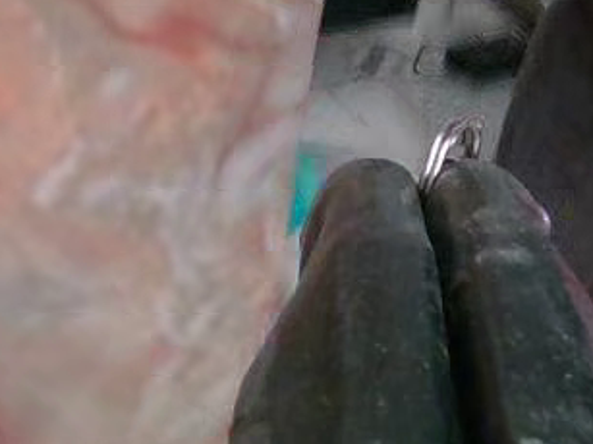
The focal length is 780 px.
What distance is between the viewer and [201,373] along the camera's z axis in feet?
1.487

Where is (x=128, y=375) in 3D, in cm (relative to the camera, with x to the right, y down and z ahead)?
(-8.4, 7.6, 41.2)

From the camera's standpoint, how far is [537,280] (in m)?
0.067

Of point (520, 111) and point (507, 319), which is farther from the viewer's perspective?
point (520, 111)

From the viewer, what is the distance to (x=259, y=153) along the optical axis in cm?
36.0

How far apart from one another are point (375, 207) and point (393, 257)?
0.034ft

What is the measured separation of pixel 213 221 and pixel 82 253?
0.064 m

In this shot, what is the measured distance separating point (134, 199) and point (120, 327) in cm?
7.9

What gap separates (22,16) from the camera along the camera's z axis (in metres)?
0.248

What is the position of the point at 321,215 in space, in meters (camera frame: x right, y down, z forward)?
(0.003, -0.001, 0.085)

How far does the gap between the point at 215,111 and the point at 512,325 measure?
0.275 metres

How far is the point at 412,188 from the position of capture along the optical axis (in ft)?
0.290

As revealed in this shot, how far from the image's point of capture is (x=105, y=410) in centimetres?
42.0

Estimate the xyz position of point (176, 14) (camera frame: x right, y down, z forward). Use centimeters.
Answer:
(-4.3, -7.6, 28.2)

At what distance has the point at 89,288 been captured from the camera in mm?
352

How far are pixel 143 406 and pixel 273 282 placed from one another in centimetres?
9.5

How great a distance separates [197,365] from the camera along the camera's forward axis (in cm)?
44.6

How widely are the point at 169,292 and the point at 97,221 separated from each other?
0.074 metres

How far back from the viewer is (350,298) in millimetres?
65
